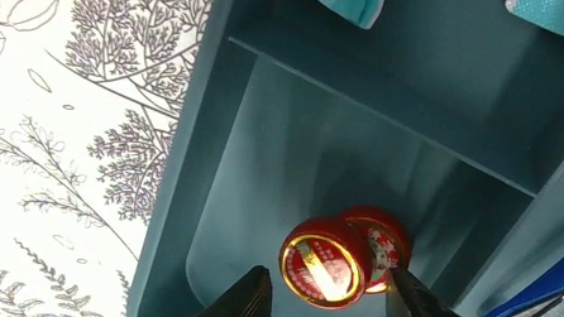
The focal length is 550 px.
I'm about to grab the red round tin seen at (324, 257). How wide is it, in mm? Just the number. 24
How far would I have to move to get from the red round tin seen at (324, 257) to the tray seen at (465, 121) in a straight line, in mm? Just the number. 51
